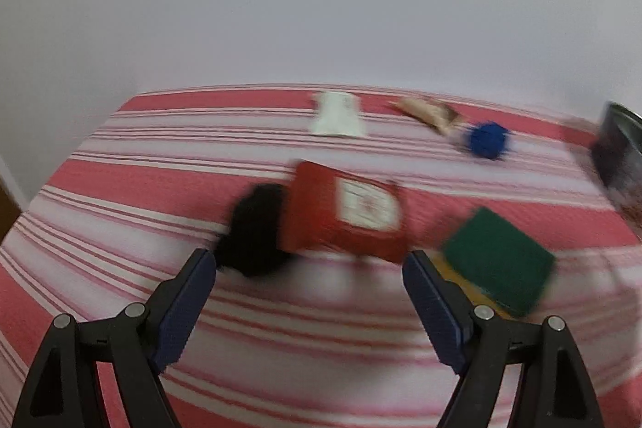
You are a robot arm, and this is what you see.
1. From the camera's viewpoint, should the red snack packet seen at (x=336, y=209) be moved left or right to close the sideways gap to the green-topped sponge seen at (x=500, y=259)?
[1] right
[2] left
[1] right
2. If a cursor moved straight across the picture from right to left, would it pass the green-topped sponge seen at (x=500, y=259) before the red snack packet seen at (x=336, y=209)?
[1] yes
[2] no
[1] yes
